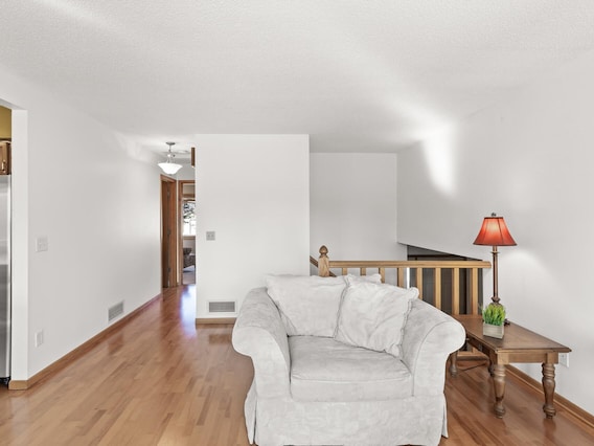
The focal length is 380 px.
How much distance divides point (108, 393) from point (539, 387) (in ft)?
10.9

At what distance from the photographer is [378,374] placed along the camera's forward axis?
220 centimetres

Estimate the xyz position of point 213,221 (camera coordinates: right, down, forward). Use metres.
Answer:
(-1.07, -0.02, 4.85)

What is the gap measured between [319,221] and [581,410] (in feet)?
14.6

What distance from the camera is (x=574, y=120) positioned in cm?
270

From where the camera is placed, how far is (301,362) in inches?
89.4

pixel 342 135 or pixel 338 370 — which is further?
pixel 342 135

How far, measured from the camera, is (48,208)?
331 cm

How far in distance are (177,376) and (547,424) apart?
2.73 m

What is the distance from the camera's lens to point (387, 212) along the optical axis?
21.9ft

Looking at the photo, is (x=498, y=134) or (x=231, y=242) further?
(x=231, y=242)

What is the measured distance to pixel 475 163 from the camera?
397cm

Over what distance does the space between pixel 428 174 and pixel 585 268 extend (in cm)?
286

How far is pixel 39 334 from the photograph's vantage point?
3145 mm

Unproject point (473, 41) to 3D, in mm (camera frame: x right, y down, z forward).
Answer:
(1085, -1119, 2391)

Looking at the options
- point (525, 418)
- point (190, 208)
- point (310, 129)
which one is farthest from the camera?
point (190, 208)

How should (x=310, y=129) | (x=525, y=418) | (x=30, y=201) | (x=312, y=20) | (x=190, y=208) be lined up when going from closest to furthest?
(x=312, y=20), (x=525, y=418), (x=30, y=201), (x=310, y=129), (x=190, y=208)

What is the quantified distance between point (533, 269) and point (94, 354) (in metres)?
4.06

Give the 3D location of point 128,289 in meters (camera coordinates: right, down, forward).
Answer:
(-2.28, 0.90, 5.08)

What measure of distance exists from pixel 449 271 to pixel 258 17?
16.9 feet

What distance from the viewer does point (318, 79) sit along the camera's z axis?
2996 millimetres

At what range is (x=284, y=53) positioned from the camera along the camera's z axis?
253 centimetres

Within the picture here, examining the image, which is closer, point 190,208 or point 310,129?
point 310,129
